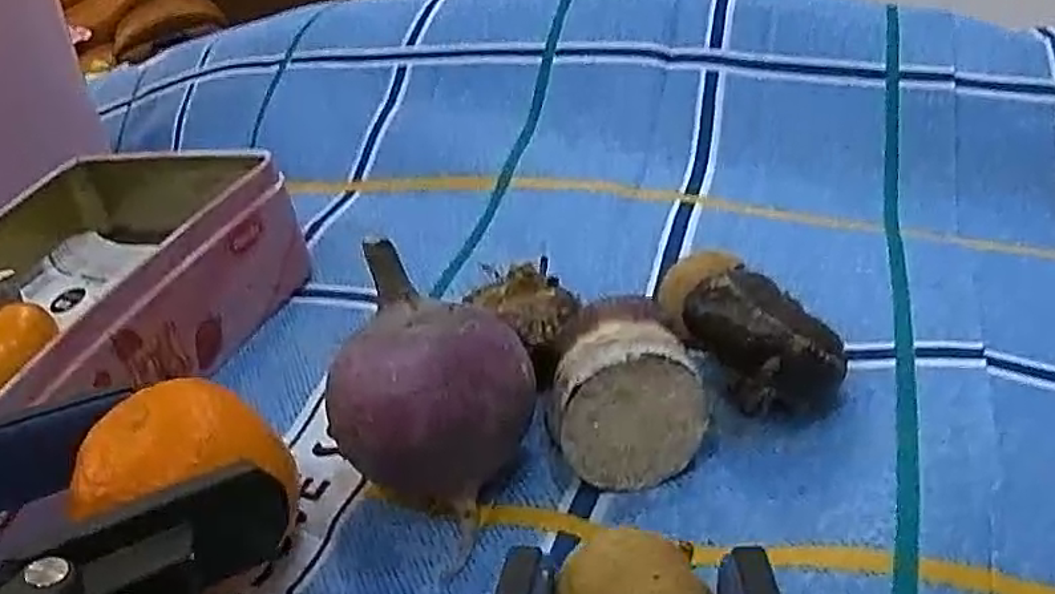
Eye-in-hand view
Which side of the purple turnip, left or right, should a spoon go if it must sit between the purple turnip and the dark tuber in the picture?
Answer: Right
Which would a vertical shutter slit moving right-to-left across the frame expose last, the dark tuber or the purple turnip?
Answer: The purple turnip
